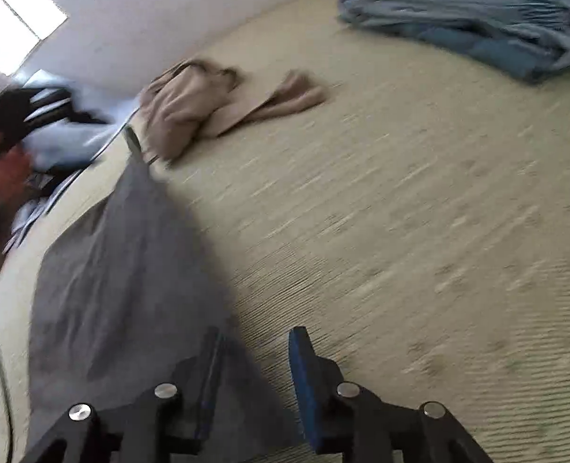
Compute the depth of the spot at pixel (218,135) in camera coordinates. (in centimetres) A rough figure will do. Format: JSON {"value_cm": 33}
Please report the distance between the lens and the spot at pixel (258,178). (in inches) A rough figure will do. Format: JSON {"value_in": 10}
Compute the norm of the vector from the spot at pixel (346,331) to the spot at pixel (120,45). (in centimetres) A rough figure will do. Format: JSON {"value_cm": 139}
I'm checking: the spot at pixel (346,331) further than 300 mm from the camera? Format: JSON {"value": false}
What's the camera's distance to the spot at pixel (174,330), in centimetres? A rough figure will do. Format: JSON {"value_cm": 17}
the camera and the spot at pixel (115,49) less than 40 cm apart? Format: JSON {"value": false}
